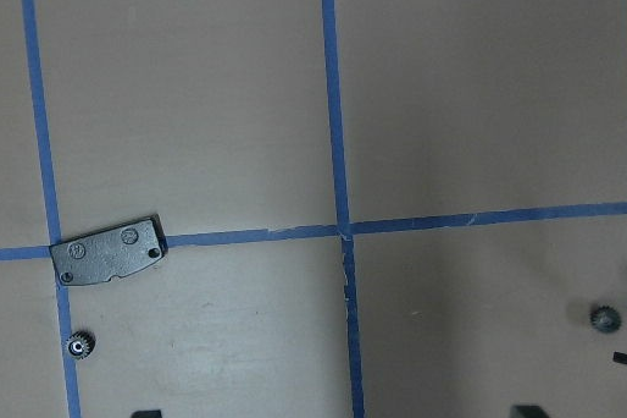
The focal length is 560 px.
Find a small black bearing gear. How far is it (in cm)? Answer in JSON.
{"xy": [81, 342], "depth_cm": 46.3}
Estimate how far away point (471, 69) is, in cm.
44.7
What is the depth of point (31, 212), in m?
0.463
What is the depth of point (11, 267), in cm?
46.7
